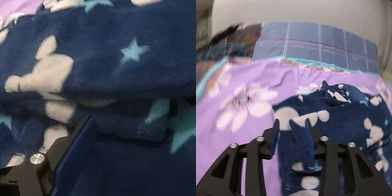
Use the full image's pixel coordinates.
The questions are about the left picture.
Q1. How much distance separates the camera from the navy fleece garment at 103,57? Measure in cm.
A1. Approximately 18.5 centimeters.

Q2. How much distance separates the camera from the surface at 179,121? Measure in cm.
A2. Approximately 14.7 centimeters.

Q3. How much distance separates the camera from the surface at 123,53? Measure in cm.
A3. Approximately 17.7 centimeters.

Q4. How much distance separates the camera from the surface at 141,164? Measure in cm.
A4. Approximately 13.8 centimeters.

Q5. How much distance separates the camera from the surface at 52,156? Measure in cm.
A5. Approximately 9.4 centimeters.

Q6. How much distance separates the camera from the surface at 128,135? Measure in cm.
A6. Approximately 15.7 centimeters.

